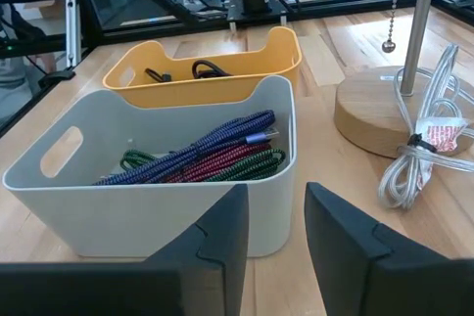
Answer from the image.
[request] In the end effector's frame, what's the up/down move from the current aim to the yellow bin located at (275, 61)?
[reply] 1.0 cm up.
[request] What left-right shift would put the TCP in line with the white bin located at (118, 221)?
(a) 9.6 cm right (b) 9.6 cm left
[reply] b
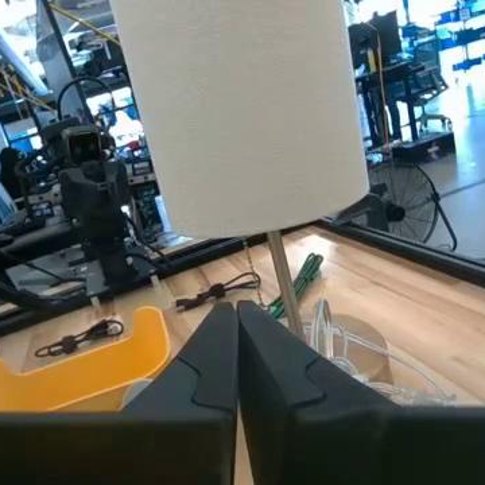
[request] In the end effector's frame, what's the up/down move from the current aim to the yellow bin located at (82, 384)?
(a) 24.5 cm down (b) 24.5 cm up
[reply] a
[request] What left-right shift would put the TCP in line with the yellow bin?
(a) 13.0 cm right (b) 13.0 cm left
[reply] b
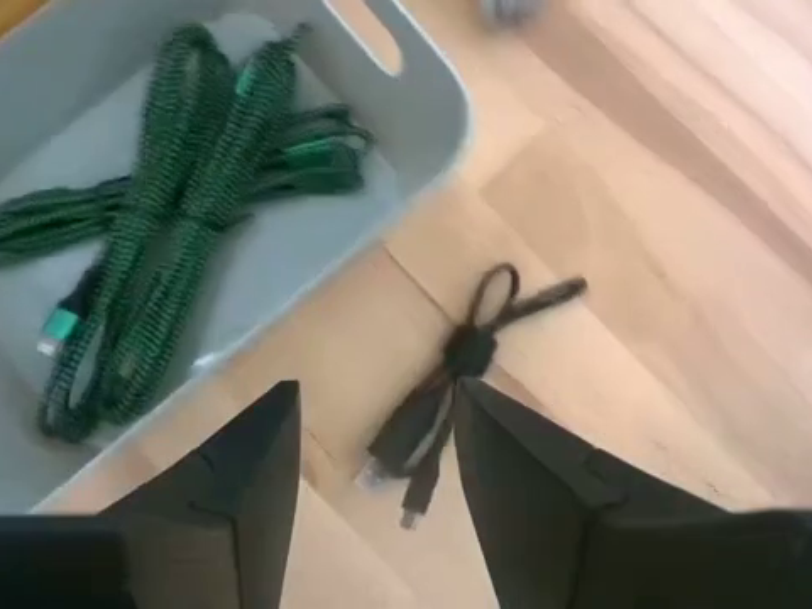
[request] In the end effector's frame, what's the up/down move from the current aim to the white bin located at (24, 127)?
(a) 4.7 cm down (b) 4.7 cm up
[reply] b
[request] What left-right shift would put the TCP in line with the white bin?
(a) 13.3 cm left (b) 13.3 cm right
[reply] a
